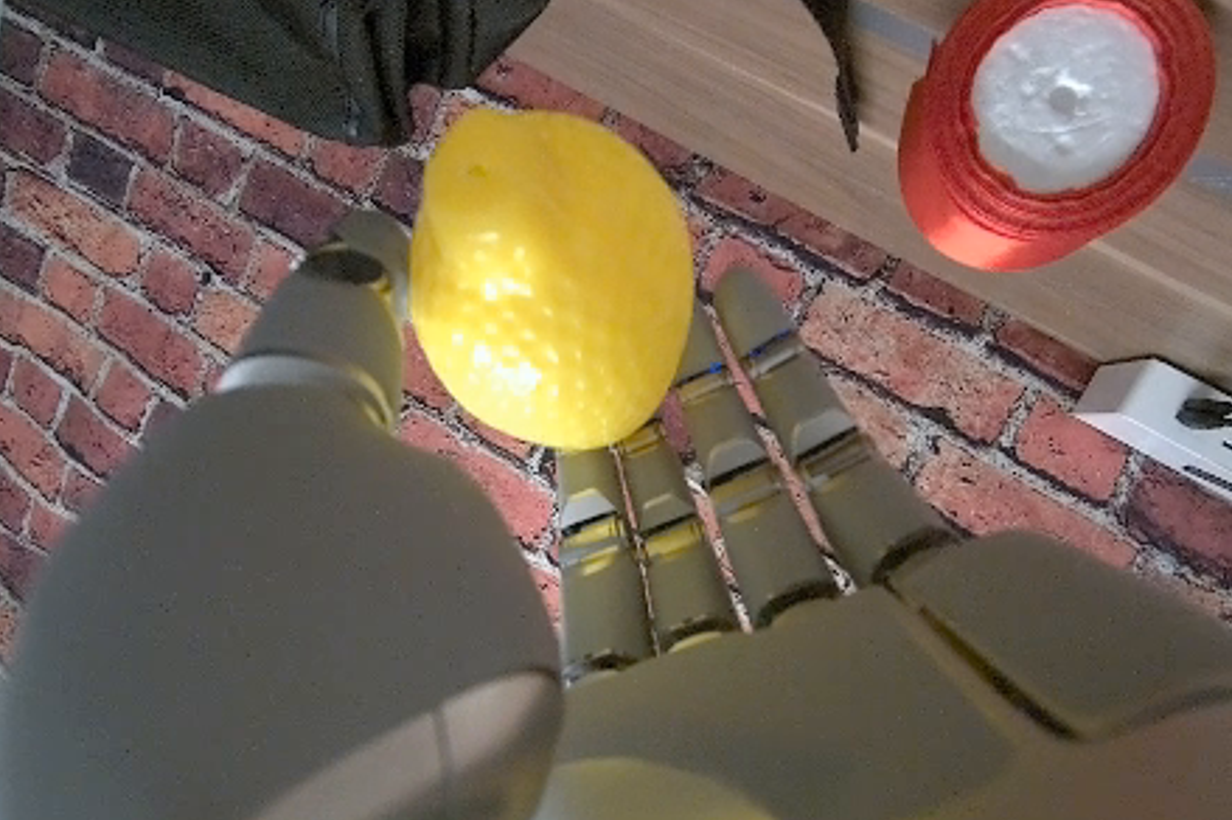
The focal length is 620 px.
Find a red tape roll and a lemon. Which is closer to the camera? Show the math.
Red tape roll: at (997, 228), depth ≈ 22.3 cm
Lemon: at (554, 262), depth ≈ 10.9 cm
Comparison: 10.9 < 22.3
Closer to the camera: lemon
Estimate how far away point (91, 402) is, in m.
0.768
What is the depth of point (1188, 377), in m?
0.446
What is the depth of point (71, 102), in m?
0.736
